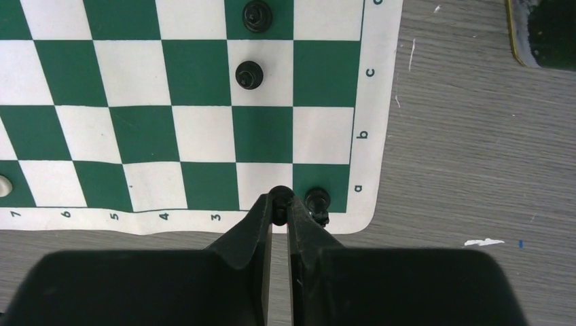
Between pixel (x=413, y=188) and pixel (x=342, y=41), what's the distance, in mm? 107 mm
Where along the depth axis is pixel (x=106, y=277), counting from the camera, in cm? 3.2 cm
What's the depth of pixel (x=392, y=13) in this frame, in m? 0.156 m
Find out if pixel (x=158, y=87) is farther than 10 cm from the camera yes
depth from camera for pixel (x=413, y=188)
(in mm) 198 mm
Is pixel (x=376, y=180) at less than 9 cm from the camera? no
